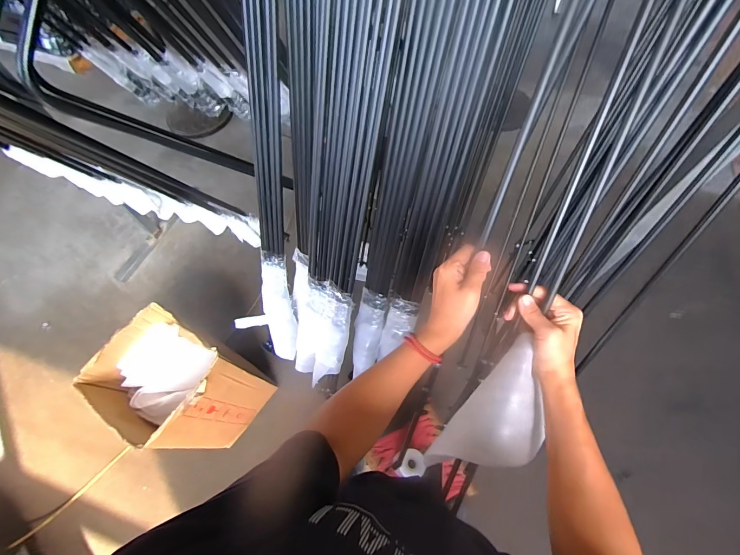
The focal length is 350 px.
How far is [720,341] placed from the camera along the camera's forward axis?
55.31 inches

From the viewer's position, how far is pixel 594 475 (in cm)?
34.2

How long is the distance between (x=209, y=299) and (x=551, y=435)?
166.8 cm

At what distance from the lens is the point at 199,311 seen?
169.9 cm

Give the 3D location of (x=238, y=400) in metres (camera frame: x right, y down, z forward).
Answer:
(-0.440, 0.413, 1.166)

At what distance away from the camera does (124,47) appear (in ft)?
3.673

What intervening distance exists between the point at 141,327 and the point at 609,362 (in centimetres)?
183.3

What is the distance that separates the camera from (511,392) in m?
0.408

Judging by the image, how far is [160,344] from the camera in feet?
3.585

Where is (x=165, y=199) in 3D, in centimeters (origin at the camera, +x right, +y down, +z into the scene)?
(-70.3, -26.7, 119.6)

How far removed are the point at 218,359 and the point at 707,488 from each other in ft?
5.769

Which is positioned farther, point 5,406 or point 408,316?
point 5,406

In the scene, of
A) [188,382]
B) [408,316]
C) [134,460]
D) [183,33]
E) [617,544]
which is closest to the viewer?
[617,544]

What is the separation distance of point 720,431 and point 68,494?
2.438m

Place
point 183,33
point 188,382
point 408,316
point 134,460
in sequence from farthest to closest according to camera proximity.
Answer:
point 134,460, point 188,382, point 183,33, point 408,316

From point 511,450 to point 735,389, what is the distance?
1.568m

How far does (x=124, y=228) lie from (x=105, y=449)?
1.059 m

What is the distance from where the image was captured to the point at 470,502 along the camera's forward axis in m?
1.253

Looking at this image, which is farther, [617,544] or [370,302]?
[370,302]

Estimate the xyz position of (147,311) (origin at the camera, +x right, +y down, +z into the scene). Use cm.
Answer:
(-65.9, 10.2, 103.1)

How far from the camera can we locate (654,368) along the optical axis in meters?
1.462

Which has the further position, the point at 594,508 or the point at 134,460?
the point at 134,460

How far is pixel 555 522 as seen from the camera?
0.349 metres
